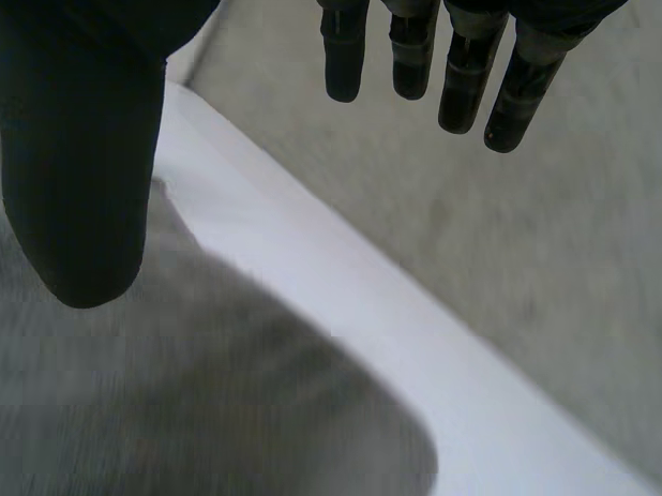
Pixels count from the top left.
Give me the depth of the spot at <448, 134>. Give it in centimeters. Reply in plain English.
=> The camera sees the spot at <448, 134> at a depth of 61.5cm.
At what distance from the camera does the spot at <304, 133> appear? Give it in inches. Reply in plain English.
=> The camera sees the spot at <304, 133> at a depth of 29.2in.
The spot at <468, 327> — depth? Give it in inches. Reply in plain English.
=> The estimated depth of the spot at <468, 327> from the camera is 23.8in.
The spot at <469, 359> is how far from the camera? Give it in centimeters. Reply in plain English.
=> From the lens, the spot at <469, 359> is about 52.7cm away.
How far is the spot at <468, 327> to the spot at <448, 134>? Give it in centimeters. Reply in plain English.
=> distance from the spot at <468, 327> to the spot at <448, 134> is roughly 28.0cm
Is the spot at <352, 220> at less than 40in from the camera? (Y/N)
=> Y
